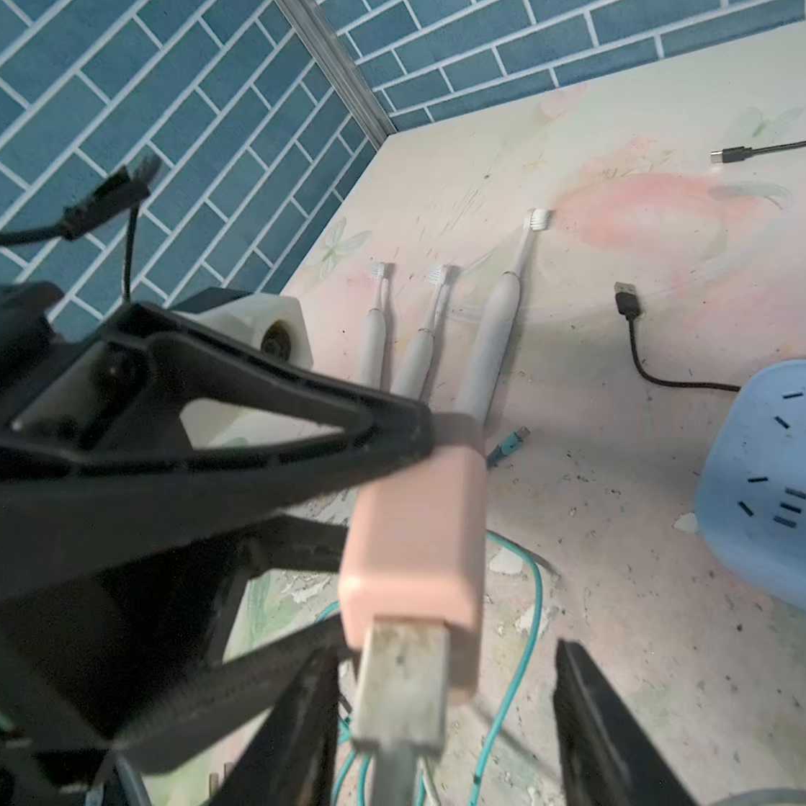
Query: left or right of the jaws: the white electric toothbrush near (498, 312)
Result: Right.
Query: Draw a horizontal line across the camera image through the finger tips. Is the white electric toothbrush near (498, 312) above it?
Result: Yes.
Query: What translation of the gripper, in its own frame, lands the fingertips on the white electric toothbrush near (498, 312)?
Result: 1.8 inches right / 1.3 inches down / 12.1 inches forward.
